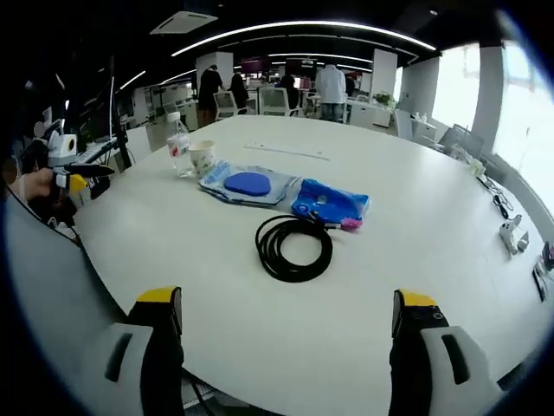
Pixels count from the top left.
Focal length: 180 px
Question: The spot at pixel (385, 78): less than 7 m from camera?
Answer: Yes.

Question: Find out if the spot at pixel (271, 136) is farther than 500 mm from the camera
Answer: Yes.

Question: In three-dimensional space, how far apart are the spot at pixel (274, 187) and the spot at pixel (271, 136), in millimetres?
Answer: 412 mm.

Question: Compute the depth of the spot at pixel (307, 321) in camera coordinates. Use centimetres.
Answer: 18.2 cm.

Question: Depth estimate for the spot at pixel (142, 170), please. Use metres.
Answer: 0.504 m.

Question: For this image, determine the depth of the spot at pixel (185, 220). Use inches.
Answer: 12.2 in.

